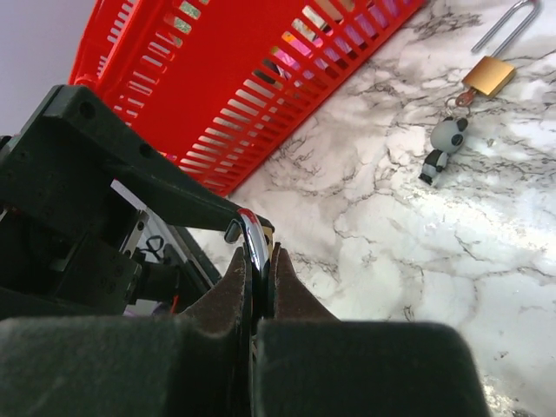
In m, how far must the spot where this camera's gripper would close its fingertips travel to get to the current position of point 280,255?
0.02

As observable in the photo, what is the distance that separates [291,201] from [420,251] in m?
0.18

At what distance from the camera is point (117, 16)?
21.40 inches

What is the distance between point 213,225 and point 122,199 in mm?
63

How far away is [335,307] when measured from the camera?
336mm

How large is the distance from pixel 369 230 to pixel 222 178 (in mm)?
248

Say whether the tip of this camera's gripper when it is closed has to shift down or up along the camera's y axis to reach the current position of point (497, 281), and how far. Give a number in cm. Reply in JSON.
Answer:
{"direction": "down", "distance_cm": 3.1}

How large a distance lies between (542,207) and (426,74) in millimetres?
168

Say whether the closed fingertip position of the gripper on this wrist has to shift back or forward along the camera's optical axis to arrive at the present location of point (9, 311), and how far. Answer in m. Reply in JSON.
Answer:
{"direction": "back", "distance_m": 0.023}

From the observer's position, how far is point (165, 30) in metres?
0.30

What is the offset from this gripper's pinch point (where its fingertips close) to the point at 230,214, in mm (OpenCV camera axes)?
(-21, -18, 39)

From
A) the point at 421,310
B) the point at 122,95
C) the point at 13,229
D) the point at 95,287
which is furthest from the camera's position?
the point at 122,95

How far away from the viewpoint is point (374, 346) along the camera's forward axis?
0.106 feet

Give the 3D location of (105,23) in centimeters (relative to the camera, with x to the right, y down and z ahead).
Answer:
(-28.4, -30.2, 54.7)

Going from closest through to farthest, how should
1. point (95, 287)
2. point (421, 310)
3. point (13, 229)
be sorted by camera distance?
point (13, 229) < point (95, 287) < point (421, 310)

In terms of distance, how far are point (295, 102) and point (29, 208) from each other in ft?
1.05

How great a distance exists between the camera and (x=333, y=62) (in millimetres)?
374

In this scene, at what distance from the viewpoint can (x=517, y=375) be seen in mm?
216

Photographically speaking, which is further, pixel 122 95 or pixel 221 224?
pixel 122 95

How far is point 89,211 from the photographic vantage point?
6.81 inches

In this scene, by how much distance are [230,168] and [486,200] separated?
0.32m

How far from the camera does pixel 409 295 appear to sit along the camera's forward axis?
283 mm

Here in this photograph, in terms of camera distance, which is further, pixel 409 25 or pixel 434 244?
pixel 409 25

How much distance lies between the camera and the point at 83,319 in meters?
0.04

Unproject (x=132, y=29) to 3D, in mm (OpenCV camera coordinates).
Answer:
(-123, -151, 281)

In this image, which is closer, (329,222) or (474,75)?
(474,75)

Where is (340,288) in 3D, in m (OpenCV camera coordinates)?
(0.060, 0.078, 0.337)
